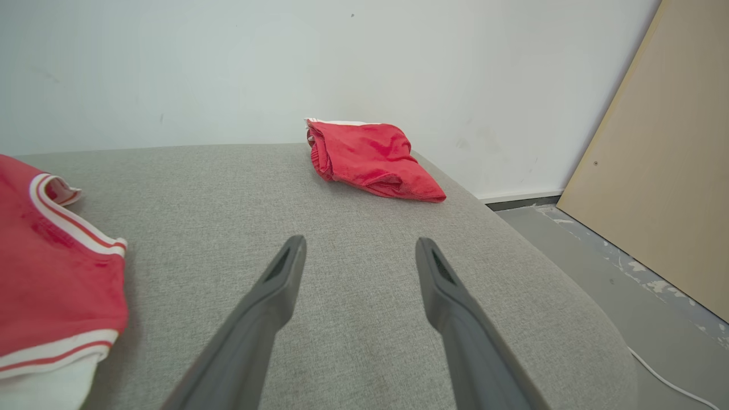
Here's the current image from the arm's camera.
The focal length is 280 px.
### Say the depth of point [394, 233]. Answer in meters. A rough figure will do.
The camera is 0.28 meters from point [394, 233].

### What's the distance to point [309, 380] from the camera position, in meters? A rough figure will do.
Close to 0.16 meters.

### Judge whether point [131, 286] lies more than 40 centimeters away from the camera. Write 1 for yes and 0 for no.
0

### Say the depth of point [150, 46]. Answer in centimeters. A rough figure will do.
I'd estimate 47 centimeters.

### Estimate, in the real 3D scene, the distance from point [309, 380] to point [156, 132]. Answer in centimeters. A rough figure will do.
60 centimeters

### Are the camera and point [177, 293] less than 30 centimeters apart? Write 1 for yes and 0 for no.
1

